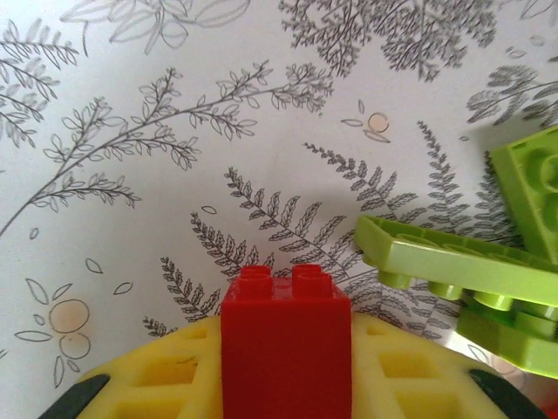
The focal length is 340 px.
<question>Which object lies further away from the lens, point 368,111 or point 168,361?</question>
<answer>point 368,111</answer>
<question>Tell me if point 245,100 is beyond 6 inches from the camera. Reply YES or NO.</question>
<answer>NO</answer>
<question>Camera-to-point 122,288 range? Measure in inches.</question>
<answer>4.5</answer>
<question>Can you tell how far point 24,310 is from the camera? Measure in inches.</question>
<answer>4.4</answer>
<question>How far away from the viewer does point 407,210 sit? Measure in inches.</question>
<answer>4.9</answer>
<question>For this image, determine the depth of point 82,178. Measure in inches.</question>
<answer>4.5</answer>
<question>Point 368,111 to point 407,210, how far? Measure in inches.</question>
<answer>1.5</answer>
